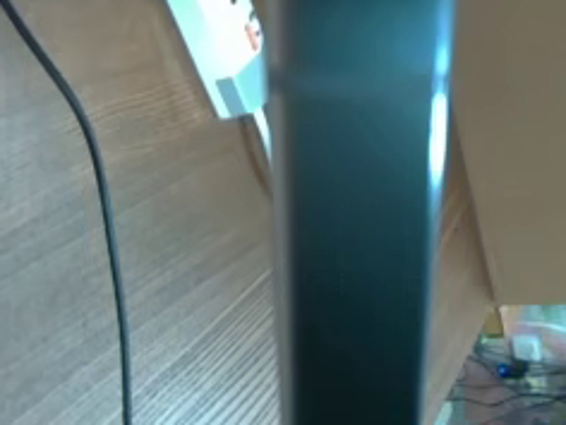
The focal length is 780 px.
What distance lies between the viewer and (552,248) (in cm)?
91.8

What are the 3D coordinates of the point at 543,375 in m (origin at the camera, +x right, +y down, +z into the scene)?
(0.874, 0.548, 2.549)

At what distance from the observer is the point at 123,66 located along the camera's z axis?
0.464 metres

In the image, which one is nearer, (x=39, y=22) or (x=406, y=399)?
(x=406, y=399)

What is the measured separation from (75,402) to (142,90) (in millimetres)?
184

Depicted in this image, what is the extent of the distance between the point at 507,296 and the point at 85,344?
0.684 metres

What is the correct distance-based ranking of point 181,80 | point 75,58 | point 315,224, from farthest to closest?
point 181,80
point 75,58
point 315,224

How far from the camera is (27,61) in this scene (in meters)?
0.408

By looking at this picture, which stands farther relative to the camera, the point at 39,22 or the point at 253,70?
the point at 253,70

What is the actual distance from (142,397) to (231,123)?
0.641 feet

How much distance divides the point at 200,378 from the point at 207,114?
0.172 m

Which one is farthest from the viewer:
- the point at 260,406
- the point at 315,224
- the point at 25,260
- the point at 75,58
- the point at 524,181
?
the point at 524,181

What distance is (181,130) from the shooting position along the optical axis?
0.502m

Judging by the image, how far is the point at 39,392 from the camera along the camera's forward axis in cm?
40.0

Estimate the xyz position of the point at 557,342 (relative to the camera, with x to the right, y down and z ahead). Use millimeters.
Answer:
(914, 431, 2522)

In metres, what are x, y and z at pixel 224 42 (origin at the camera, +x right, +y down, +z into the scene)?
(-0.037, -0.110, 0.504)

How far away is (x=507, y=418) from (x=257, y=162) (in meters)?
2.232

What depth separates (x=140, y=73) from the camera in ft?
1.559

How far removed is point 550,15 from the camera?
795mm

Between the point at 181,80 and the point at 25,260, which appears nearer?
the point at 25,260

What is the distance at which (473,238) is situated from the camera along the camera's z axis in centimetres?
93.4

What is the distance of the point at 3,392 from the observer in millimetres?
382

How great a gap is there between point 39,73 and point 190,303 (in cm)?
16.8
